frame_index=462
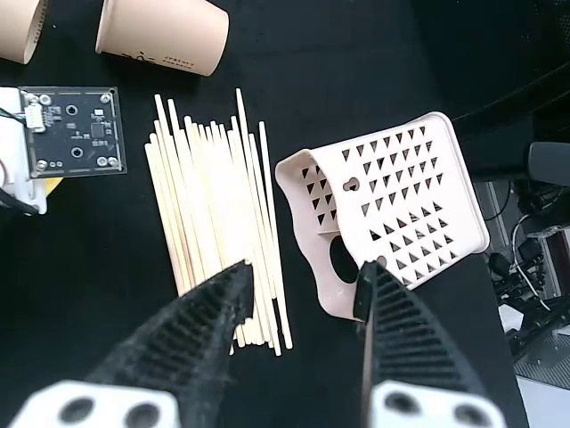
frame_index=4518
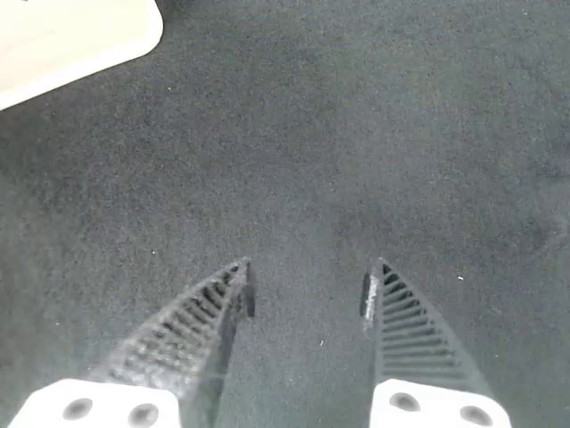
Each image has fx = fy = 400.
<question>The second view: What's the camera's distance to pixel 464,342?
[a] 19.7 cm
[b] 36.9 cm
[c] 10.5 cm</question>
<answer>a</answer>
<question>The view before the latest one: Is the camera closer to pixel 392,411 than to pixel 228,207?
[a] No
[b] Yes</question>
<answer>b</answer>
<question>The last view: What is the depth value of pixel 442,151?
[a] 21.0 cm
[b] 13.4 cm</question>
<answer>a</answer>
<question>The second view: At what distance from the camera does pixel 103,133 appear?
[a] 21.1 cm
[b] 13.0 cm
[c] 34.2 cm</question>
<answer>a</answer>
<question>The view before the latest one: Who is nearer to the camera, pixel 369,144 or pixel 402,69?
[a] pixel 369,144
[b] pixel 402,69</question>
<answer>a</answer>
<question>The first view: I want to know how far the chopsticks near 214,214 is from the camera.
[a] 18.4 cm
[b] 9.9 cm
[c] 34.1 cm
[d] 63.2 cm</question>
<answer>c</answer>
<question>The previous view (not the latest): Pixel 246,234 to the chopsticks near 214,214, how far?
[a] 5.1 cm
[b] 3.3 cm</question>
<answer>b</answer>
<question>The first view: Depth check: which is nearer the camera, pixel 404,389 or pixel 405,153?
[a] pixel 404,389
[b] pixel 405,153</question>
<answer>a</answer>
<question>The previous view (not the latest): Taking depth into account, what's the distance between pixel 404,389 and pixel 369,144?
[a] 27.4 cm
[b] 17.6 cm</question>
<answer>a</answer>
